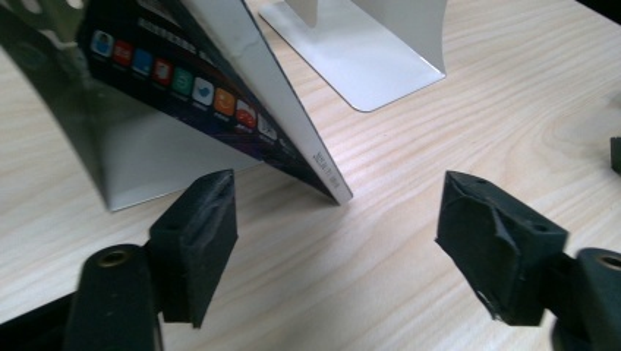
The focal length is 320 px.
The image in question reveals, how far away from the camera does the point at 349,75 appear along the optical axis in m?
0.224

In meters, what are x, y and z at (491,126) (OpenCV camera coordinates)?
(0.122, -0.033, 0.213)

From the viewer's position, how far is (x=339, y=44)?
0.243m

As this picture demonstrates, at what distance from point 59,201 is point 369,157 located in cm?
15.7

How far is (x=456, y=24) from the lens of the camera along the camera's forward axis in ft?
0.940

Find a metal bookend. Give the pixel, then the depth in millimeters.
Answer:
[138, 164], 162 millimeters

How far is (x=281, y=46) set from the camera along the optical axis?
9.28 inches

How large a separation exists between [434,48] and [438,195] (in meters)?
0.123

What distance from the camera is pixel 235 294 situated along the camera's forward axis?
0.133m

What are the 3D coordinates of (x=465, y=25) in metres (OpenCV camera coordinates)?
(0.141, -0.137, 0.287)

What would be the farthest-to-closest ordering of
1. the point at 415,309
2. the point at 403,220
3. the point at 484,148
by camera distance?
the point at 484,148 → the point at 403,220 → the point at 415,309

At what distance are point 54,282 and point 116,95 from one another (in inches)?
4.29

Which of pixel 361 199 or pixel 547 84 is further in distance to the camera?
pixel 547 84

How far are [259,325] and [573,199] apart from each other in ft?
0.623

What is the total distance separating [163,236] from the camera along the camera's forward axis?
0.213 ft

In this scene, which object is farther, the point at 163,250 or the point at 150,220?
the point at 150,220

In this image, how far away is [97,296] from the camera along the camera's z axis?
0.054 metres

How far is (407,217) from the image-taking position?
164 mm
